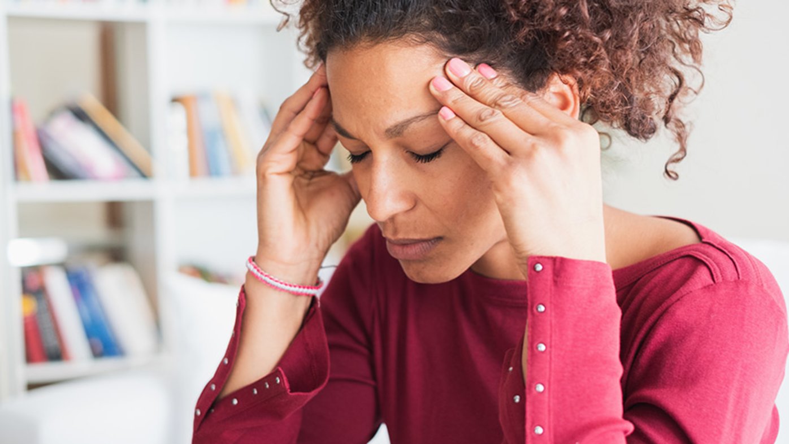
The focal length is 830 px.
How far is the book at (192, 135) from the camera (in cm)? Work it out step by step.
Edges: (183, 94), (201, 177)
Real size: about 25.6 cm
Size in pixels = sqrt((201 - 183)^2 + (177 - 94)^2) = 85 px
Depth = focal length * real size / size in pixels = 830 * 25.6 / 85 = 250.0 cm
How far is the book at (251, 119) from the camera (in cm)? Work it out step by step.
Edges: (239, 91), (257, 154)
Real size: about 20.0 cm
Size in pixels = sqrt((257 - 239)^2 + (154 - 91)^2) = 66 px
Depth = focal length * real size / size in pixels = 830 * 20.0 / 66 = 251.5 cm
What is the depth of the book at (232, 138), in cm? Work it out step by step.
Edges: (224, 91), (247, 174)
Real size: about 26.3 cm
Size in pixels = sqrt((247 - 224)^2 + (174 - 91)^2) = 86 px
Depth = focal length * real size / size in pixels = 830 * 26.3 / 86 = 253.8 cm
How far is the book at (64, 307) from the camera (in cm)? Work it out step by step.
Edges: (52, 265), (80, 361)
Real size: about 28.6 cm
Size in pixels = sqrt((80 - 52)^2 + (361 - 265)^2) = 100 px
Depth = focal length * real size / size in pixels = 830 * 28.6 / 100 = 237.4 cm
